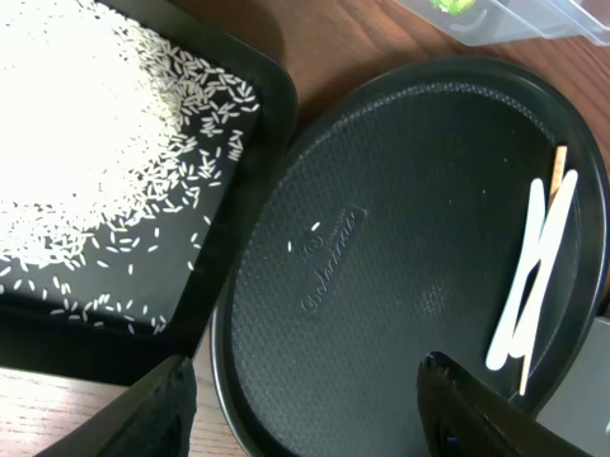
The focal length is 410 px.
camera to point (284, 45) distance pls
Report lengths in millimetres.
243 millimetres
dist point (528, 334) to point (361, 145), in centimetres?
24.6 centimetres
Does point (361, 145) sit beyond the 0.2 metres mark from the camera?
Yes
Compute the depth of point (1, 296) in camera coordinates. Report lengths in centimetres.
21.9 centimetres
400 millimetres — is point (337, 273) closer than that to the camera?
Yes
